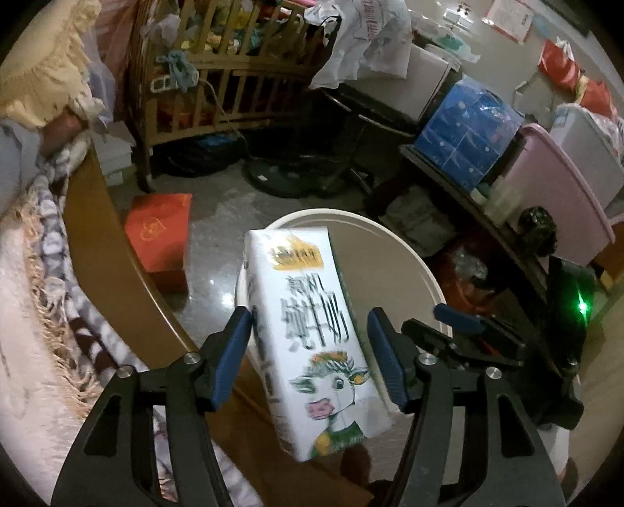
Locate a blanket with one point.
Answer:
(35, 312)

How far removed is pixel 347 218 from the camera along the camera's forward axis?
32.5 cm

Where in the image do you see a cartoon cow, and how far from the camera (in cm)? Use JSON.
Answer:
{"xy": [335, 396], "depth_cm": 8.7}

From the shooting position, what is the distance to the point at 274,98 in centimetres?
93.0

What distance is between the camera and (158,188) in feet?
2.721

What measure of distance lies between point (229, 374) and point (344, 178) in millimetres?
1248

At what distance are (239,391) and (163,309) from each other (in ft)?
0.301

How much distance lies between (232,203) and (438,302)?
33.17 inches

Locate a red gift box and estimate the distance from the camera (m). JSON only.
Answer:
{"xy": [160, 230], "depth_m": 0.605}

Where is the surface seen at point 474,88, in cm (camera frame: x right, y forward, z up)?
(56.1, 52.1, 56.6)

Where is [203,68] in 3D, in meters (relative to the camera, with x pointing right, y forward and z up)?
(-0.368, 0.588, 0.647)

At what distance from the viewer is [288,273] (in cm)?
11.4

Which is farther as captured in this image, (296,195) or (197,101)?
(296,195)

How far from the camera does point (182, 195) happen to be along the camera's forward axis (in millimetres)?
705

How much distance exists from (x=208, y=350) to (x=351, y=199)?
1.212m

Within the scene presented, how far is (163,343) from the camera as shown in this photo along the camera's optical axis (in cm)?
15.3

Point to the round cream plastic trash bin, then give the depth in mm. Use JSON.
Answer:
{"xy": [425, 273], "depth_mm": 313}

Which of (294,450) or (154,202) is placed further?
(154,202)

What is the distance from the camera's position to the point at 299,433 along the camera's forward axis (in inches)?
3.08

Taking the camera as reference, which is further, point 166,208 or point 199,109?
point 199,109

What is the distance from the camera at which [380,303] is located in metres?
0.383
